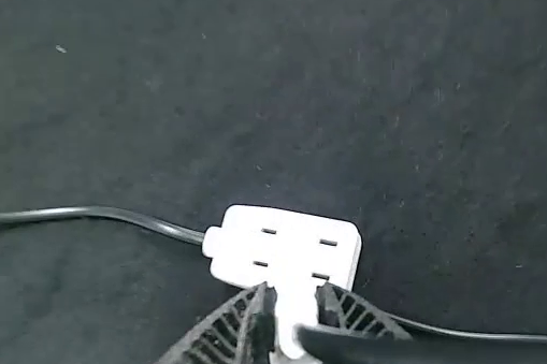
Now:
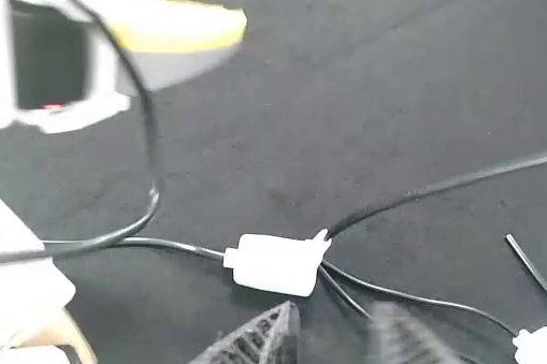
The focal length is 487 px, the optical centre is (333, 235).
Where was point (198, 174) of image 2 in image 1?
hidden
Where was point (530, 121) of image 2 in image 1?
out of view
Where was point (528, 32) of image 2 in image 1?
out of view
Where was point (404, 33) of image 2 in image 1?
out of view
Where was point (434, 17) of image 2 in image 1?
out of view
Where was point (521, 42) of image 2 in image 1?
out of view
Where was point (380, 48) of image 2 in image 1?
out of view
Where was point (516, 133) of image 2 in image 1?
out of view
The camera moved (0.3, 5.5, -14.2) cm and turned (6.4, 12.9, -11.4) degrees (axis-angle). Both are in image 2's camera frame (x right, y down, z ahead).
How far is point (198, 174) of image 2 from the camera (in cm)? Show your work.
In image 1: hidden, so can't triangulate
Estimated depth ≈ 34.3 cm
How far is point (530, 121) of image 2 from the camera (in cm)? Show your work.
In image 1: out of view, so can't triangulate
Estimated depth ≈ 39.9 cm
